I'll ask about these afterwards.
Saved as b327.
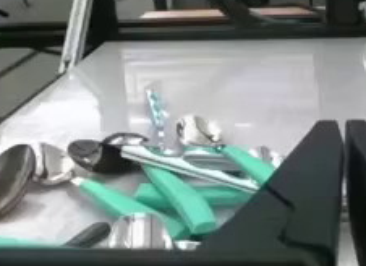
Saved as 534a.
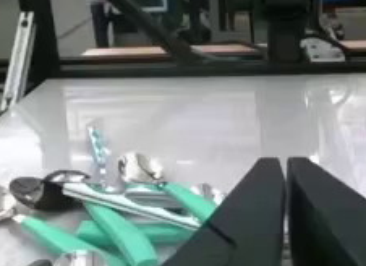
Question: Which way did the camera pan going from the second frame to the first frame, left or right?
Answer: left

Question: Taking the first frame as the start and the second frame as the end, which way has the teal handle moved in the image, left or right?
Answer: left

